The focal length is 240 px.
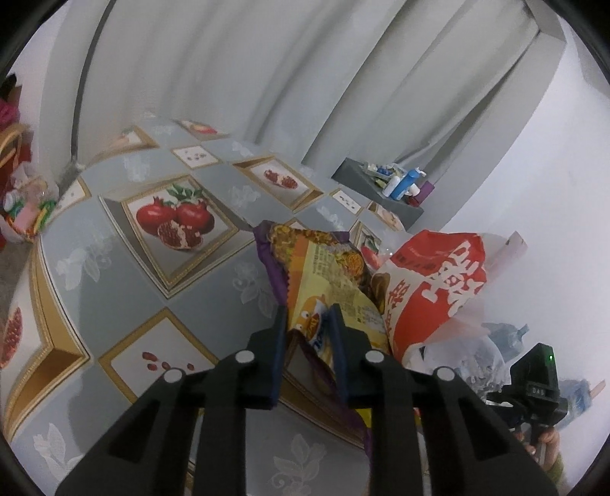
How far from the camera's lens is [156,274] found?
15.5cm

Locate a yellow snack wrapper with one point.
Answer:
(328,275)

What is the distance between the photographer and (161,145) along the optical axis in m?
0.27

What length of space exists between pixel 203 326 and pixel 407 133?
1414 mm

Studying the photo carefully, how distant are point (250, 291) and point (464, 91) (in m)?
1.60

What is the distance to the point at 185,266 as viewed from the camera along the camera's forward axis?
6.90 inches

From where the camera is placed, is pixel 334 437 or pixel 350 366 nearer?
pixel 350 366

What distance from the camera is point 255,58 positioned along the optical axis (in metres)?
0.68

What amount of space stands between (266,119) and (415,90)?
0.78 m

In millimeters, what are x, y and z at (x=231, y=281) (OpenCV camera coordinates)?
(-61, 21, 192)

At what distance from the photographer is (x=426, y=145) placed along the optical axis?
1.24 meters

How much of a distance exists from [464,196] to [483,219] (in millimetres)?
359

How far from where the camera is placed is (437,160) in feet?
4.33

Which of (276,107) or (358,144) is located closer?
(276,107)

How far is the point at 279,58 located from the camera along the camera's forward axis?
708mm

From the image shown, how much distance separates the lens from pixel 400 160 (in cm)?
131.1

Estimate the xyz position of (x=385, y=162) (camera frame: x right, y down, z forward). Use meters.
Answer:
(0.493, -0.573, 1.283)

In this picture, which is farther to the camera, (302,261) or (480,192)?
(480,192)
